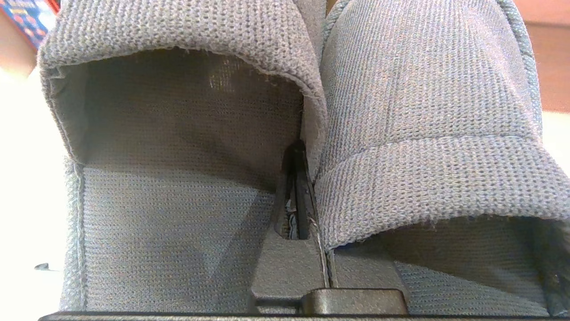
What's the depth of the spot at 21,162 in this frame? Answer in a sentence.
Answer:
Looking through the camera, the spot at 21,162 is about 722 mm away.
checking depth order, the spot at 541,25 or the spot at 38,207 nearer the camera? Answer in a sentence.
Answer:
Of the spot at 541,25 and the spot at 38,207, the lower depth value goes to the spot at 38,207.
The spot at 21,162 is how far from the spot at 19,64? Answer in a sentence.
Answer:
The real-world distance between the spot at 19,64 and the spot at 21,162 is approximately 244 mm.
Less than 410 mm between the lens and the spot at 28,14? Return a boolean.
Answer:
false
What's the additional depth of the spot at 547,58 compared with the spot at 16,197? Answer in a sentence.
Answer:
The distance from the camera to the spot at 547,58 exceeds that to the spot at 16,197 by 245 mm.
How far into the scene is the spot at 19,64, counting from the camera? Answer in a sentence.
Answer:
In this image, the depth of the spot at 19,64 is roughly 712 mm.
